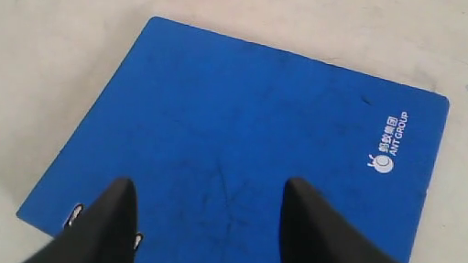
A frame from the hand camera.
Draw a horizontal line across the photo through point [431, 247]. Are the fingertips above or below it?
above
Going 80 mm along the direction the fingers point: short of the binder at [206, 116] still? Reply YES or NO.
YES
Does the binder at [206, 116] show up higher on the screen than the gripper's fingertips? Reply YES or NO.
YES
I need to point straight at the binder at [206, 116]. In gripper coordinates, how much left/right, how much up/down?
1 mm to the left / 36 mm down
